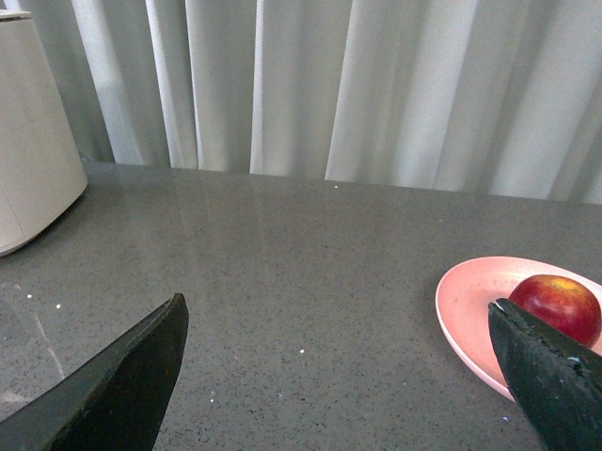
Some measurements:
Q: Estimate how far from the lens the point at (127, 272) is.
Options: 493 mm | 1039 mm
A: 493 mm
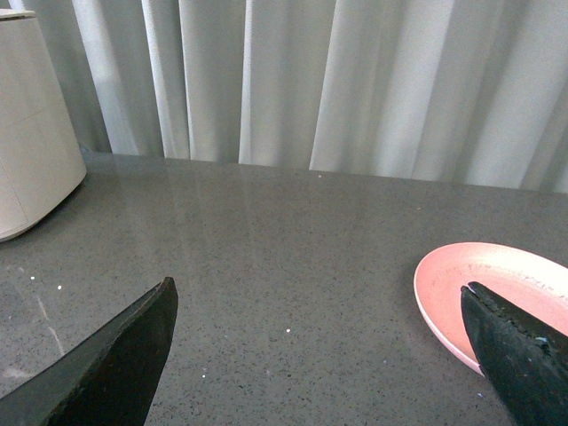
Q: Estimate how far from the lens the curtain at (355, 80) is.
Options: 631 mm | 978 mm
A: 631 mm
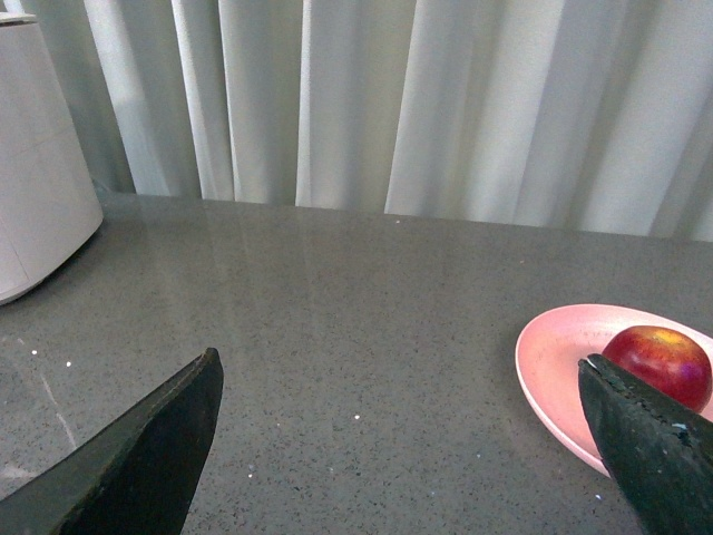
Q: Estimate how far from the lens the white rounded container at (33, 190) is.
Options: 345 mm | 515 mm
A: 515 mm
